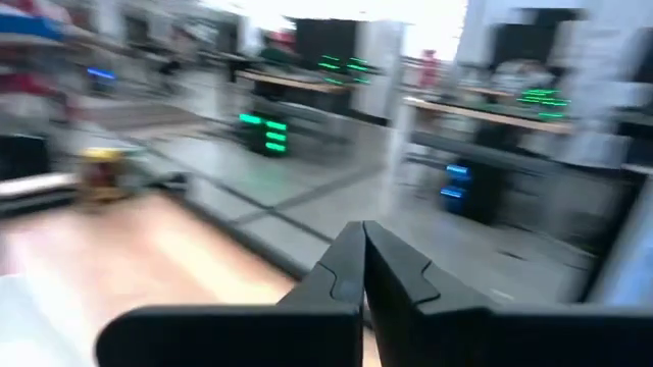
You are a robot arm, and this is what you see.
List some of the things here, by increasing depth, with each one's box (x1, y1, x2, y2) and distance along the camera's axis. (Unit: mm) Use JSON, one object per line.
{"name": "wooden desk", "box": [2, 194, 295, 360], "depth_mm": 462}
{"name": "yellow and brown jar", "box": [82, 148, 124, 204], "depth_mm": 645}
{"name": "black computer tower", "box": [446, 124, 517, 225], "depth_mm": 3044}
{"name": "black monitor", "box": [522, 8, 584, 28], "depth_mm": 3055}
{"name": "black monitor", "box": [489, 24, 556, 71], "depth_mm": 3202}
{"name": "wooden desk", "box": [237, 70, 350, 94], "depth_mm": 3593}
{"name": "black computer tower", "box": [240, 109, 289, 157], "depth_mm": 3786}

